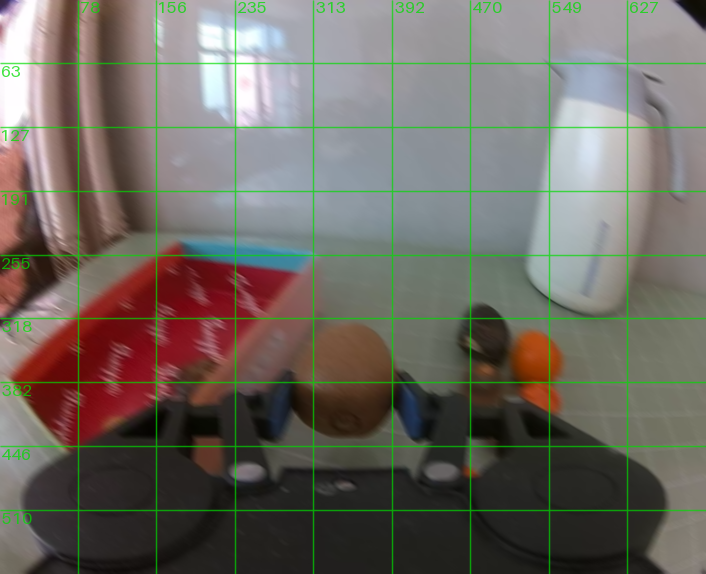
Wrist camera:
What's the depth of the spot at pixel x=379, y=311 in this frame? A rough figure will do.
about 32 centimeters
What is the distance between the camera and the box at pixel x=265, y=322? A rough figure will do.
about 21 centimeters
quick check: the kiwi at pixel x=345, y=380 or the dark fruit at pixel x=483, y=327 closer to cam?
the kiwi
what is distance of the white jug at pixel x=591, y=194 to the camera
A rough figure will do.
about 23 centimeters
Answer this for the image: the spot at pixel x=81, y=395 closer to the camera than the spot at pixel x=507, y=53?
yep
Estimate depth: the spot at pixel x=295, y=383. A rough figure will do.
about 12 centimeters
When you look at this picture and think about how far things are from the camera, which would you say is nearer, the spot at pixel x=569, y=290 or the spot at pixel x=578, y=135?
the spot at pixel x=578, y=135
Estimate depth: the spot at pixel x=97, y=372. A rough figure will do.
about 24 centimeters
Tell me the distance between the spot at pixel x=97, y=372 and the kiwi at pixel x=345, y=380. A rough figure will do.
about 27 centimeters
